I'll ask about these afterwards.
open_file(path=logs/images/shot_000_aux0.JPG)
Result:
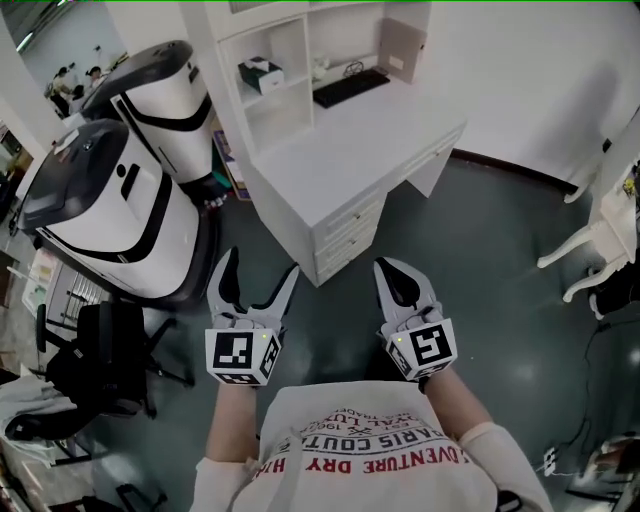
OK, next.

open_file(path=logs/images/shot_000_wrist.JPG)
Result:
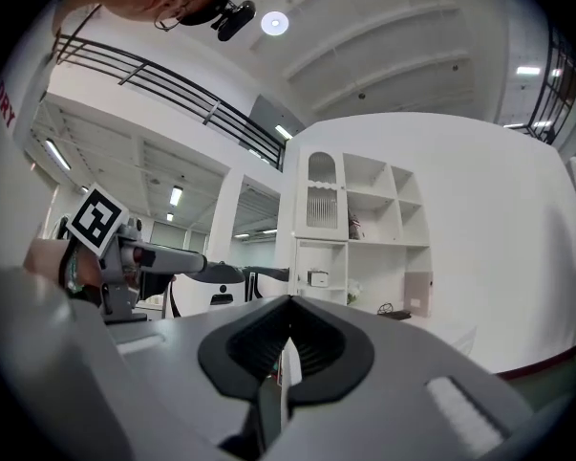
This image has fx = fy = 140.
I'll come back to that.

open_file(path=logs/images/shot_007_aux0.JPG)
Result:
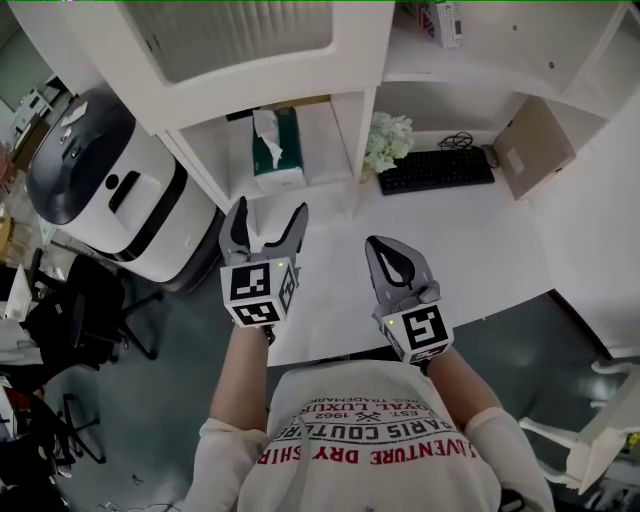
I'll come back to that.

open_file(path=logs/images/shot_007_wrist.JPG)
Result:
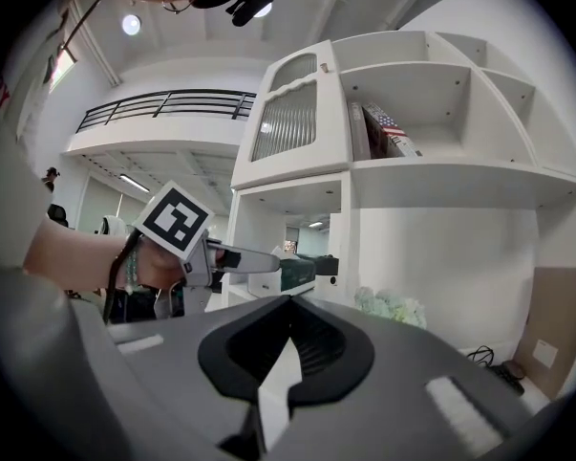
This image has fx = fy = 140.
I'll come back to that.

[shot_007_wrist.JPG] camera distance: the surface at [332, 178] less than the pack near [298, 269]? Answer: Yes
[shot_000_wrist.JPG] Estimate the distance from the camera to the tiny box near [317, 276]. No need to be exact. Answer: The distance between the lens and the tiny box near [317, 276] is 2 ft.
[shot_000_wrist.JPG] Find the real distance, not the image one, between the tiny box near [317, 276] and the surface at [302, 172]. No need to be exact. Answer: A straight line from the tiny box near [317, 276] to the surface at [302, 172] would be 2 ft long.
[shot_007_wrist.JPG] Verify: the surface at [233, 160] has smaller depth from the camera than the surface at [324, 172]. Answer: No
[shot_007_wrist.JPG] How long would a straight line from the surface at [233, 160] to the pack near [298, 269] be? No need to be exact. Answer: A string stretched from the surface at [233, 160] to the pack near [298, 269] would measure 9 ft.
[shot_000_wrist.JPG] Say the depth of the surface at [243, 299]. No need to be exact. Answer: The depth of the surface at [243, 299] is 3 ft.
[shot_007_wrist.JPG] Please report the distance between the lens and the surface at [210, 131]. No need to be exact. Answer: The image puts the surface at [210, 131] at a depth of 5 ft.
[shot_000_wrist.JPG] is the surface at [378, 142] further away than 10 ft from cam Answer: No
